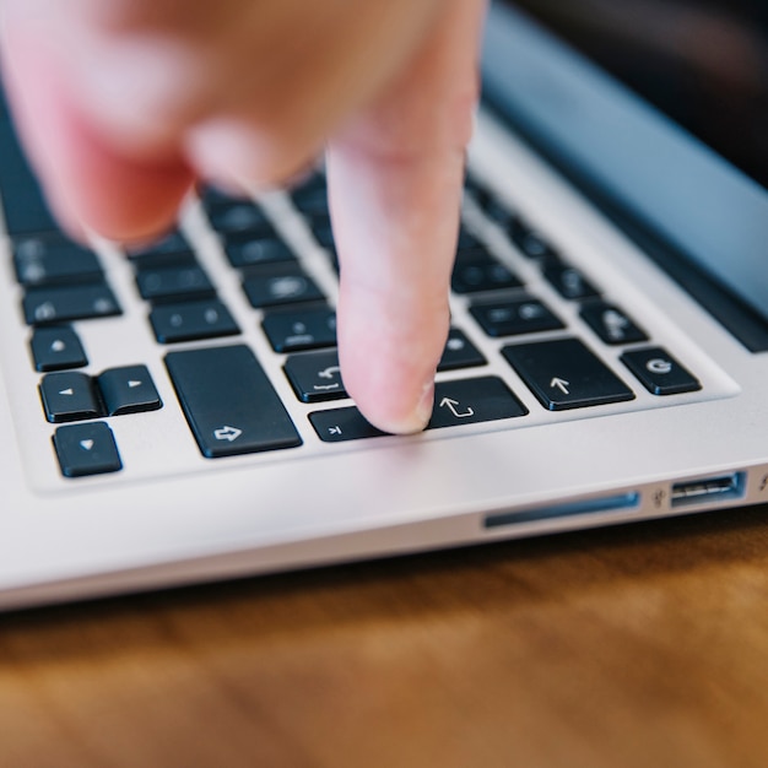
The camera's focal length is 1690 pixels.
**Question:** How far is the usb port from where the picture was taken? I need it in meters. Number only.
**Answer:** 0.276

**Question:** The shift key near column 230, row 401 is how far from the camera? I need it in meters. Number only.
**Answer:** 0.286

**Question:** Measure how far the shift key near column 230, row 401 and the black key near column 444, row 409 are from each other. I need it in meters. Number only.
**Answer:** 0.036

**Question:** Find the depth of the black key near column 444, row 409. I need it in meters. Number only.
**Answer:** 0.286

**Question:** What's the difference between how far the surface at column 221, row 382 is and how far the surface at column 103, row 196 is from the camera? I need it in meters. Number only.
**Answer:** 0.069

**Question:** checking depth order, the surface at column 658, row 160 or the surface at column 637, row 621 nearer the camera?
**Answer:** surface at column 637, row 621

